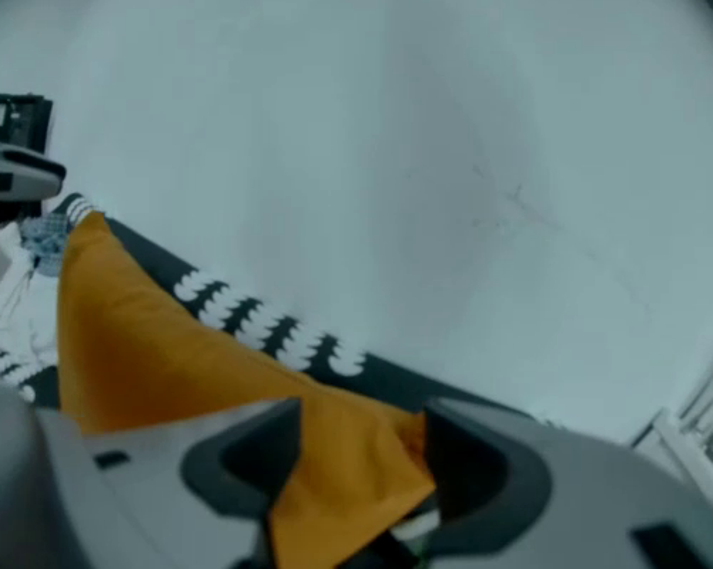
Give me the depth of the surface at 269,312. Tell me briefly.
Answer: Looks like 0.310 m.
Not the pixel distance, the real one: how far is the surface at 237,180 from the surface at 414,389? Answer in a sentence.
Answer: My estimate is 0.413 m.
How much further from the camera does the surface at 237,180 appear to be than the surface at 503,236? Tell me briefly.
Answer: 0.038 m more distance.
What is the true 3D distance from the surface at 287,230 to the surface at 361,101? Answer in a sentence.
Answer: My estimate is 0.204 m.
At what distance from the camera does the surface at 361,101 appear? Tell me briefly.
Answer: Looks like 0.235 m.
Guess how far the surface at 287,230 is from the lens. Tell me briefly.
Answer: About 0.299 m from the camera.
